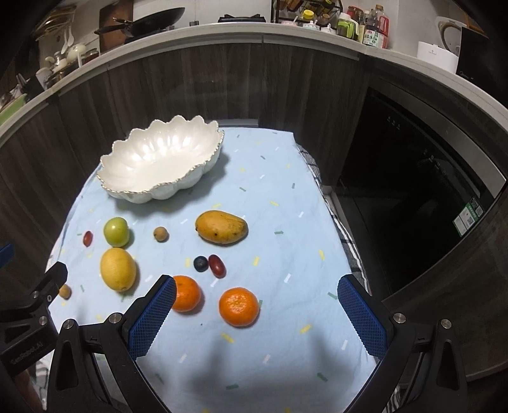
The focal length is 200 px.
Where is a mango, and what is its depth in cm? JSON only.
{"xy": [221, 227], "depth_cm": 26.5}
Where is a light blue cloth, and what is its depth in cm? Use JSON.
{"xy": [279, 203], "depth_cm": 33.3}
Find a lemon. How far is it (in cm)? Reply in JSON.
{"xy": [118, 268], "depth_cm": 19.7}
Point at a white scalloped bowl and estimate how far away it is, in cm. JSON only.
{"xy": [160, 163], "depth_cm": 40.6}
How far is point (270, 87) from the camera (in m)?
0.583
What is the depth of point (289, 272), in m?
0.254
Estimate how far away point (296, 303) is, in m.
0.227
